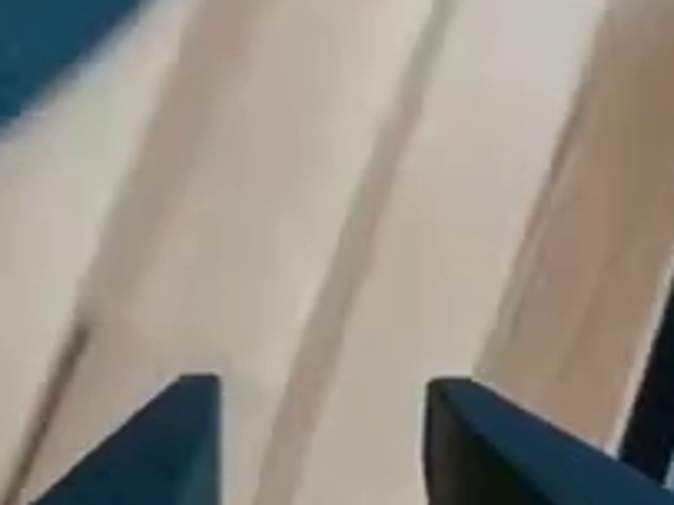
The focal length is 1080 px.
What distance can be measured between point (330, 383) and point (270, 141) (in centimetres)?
4.6

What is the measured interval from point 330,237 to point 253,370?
2.8 cm

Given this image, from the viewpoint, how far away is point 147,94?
0.169 metres

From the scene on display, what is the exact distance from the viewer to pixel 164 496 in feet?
0.247

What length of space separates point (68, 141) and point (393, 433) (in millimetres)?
86

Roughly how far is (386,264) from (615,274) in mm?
66

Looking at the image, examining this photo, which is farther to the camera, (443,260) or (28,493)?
(443,260)

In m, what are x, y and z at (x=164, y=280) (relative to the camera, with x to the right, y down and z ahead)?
(-0.029, 0.005, 0.174)

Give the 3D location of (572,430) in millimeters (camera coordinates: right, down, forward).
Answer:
(50, 39, 239)

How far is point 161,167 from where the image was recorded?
172 millimetres

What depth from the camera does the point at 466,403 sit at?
0.324 ft

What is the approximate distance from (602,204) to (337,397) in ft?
0.259

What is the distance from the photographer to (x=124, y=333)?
0.170 m

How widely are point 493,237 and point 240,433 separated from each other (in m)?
0.067

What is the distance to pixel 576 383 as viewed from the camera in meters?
0.237

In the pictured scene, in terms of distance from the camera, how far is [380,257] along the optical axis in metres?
0.201

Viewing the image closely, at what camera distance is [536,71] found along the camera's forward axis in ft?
0.729

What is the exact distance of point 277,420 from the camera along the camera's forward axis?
0.625ft

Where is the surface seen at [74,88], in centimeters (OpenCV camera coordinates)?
(-4.0, -2.5, 16.2)
